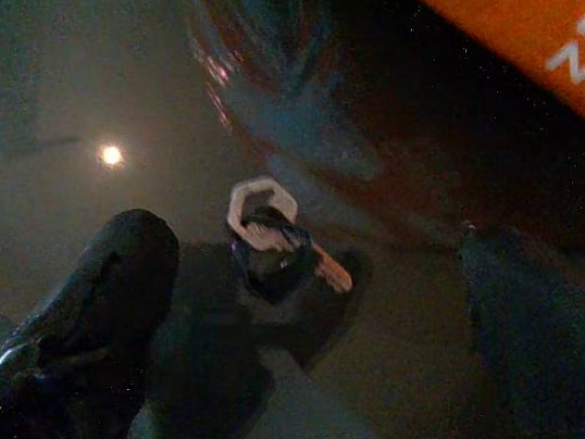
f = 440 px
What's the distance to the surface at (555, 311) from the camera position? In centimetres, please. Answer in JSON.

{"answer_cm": 7.1}

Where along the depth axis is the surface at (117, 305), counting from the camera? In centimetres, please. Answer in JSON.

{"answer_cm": 7.5}

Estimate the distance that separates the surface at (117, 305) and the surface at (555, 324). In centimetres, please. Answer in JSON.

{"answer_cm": 7.2}

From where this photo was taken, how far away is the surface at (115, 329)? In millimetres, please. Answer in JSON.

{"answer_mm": 73}

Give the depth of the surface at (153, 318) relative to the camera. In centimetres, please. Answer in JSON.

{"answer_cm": 8.5}

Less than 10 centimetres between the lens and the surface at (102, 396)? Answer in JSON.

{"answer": true}

